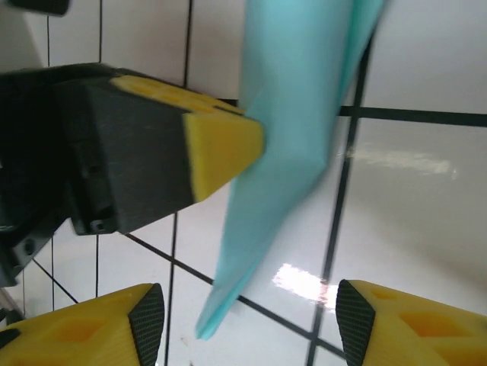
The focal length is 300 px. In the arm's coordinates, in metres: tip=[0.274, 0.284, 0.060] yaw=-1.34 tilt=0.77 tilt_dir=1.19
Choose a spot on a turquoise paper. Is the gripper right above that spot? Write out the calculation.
Turquoise paper: at (305, 45)
Where the gripper would land: (318, 260)
Offset right in the image ≈ 0.000 m
Offset up in the image ≈ 0.087 m
Image right, in the arm's axes = (cos(yaw), sin(yaw)) = (cos(-1.34), sin(-1.34)) = (0.229, -0.973)
Image up, in the arm's axes = (-sin(yaw), cos(yaw)) = (0.973, 0.229)
Move = offset right × image right + offset up × image up = 0.000 × (0.229, -0.973) + 0.087 × (0.973, 0.229) = (0.085, 0.020) m
New position = tip + move = (0.274, 0.284) + (0.085, 0.020) = (0.359, 0.304) m
Distance to move = √(0.085² + 0.020²) = 0.087 m
Lined up (within 0.02 m)? 0.087 ≥ 0.02, so no
